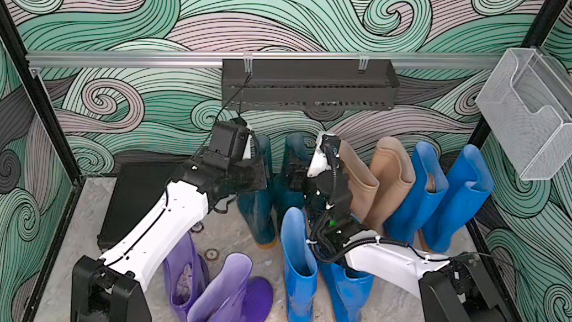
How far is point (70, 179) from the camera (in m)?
1.248
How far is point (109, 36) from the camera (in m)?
0.961
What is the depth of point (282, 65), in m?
0.953
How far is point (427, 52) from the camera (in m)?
0.970
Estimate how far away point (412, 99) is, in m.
1.071
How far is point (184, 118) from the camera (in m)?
1.132
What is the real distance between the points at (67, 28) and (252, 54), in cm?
43.6
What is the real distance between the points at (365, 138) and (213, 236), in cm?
53.2
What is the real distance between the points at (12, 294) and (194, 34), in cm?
75.5
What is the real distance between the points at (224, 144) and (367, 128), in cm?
63.8
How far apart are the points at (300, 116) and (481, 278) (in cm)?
73.5
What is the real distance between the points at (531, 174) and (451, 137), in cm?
37.5
